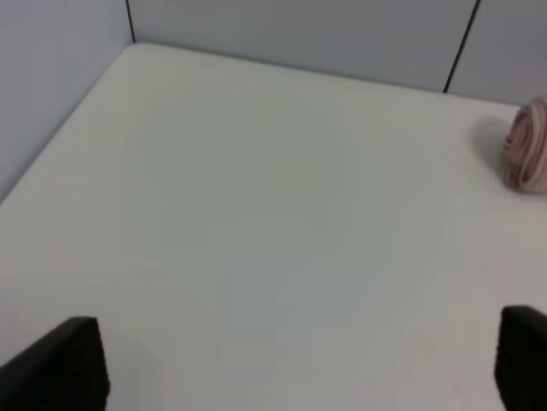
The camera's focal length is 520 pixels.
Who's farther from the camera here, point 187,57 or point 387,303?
Point 187,57
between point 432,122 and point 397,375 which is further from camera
Point 432,122
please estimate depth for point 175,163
20.6 inches
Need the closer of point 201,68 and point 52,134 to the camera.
Point 52,134
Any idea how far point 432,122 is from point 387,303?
11.2 inches
